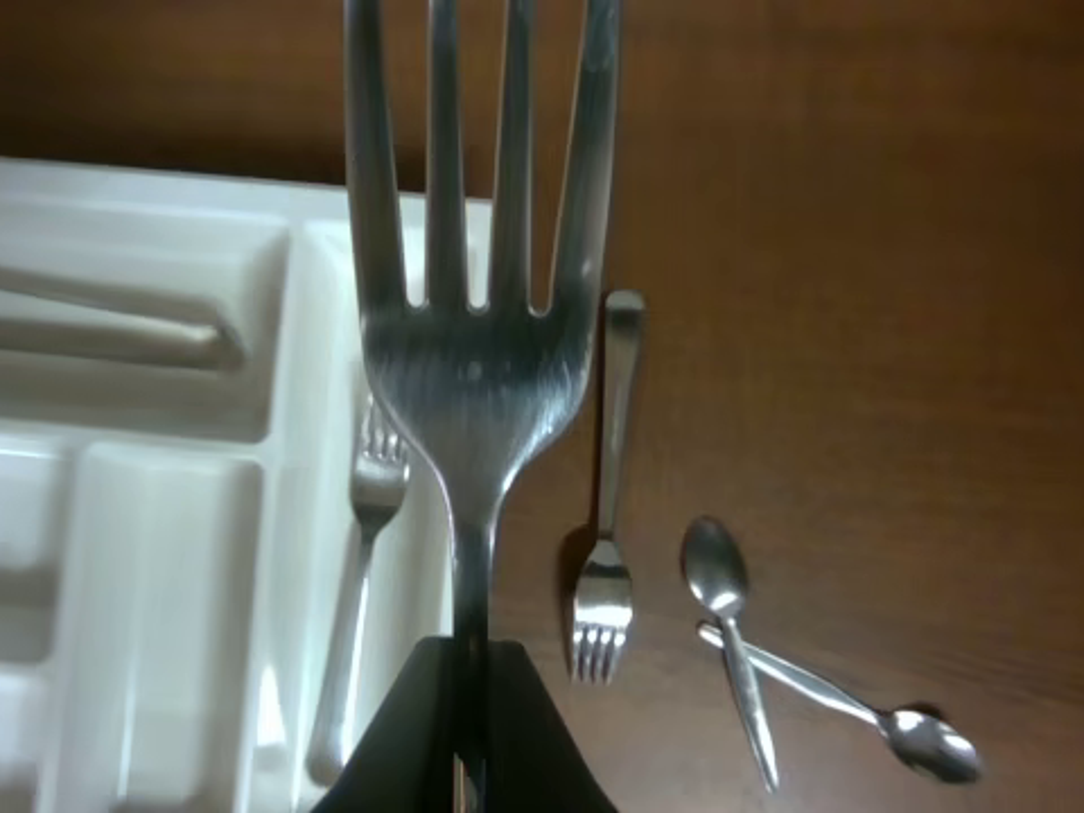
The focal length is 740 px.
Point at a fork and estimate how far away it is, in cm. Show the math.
Position in the image: (601, 588)
Edge pixels: (598, 681), (621, 293)
Size in pixels = sqrt((621 - 598)^2 + (681 - 293)^2) = 389 px
Actual size ≈ 18.7 cm
Distance = focal length * actual size / size in pixels = 740 * 18.7 / 389 = 35.6 cm
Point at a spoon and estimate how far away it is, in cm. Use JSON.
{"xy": [933, 748], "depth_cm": 34.8}
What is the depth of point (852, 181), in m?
0.358
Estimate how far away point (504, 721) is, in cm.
7.0
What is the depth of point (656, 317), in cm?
35.6
